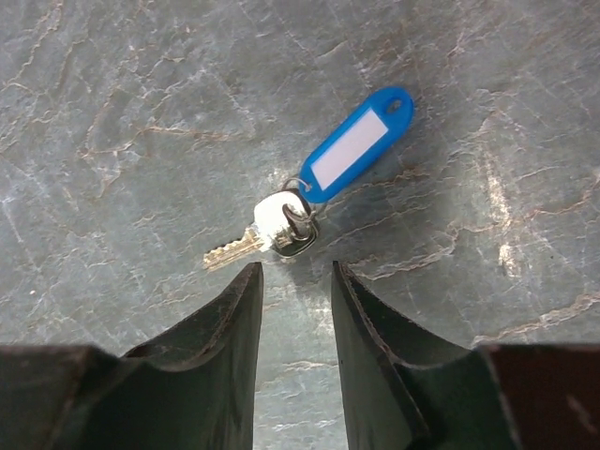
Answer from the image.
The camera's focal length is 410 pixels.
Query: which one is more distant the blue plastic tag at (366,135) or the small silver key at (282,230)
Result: the small silver key
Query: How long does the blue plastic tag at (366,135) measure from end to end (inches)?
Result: 1.9 inches
